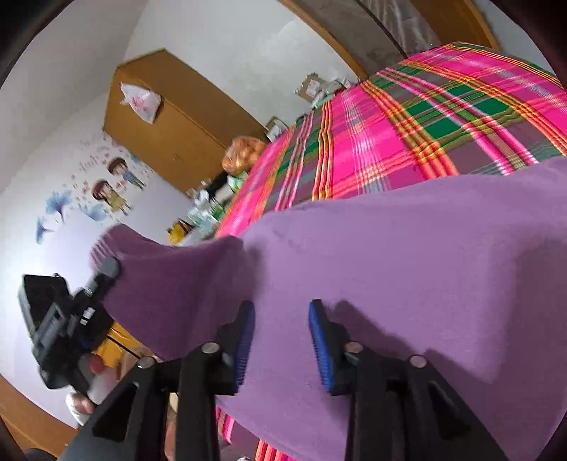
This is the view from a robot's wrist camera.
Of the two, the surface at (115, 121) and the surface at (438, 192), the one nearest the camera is the surface at (438, 192).
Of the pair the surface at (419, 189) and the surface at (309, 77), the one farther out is the surface at (309, 77).
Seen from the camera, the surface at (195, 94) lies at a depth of 1.29 meters.
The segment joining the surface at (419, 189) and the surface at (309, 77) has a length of 1.62 meters.
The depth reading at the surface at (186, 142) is 1.42 meters.
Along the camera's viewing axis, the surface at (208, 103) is 1.37 meters out.
